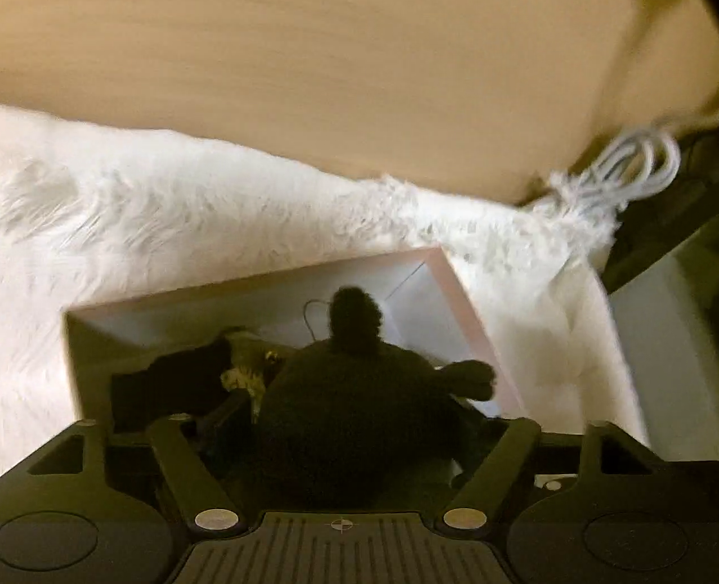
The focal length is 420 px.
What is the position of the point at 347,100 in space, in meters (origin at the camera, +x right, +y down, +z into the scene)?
(-0.005, -0.099, 0.202)

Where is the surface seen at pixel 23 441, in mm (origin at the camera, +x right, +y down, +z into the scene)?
(-142, 64, 127)

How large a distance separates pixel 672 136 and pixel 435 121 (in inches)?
8.85

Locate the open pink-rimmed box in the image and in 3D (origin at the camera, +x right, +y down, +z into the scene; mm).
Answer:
[458,296], at (54, 2, 226)

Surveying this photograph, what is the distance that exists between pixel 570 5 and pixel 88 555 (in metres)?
0.278

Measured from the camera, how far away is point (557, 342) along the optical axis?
0.302 metres

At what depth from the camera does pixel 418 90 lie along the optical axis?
207 mm

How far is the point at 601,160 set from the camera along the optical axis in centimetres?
26.1

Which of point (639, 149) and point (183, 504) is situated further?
point (639, 149)

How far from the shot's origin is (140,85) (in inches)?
6.13

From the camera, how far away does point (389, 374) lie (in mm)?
128

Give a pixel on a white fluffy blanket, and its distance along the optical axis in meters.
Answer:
[58, 239], 0.134 meters

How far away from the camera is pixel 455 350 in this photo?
22.9cm

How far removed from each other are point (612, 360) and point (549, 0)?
0.249 metres

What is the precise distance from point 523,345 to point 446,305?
3.77 inches

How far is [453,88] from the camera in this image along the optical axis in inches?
8.26

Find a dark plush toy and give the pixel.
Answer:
(356, 403)

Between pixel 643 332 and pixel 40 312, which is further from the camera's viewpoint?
pixel 643 332

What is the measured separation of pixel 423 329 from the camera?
0.806ft
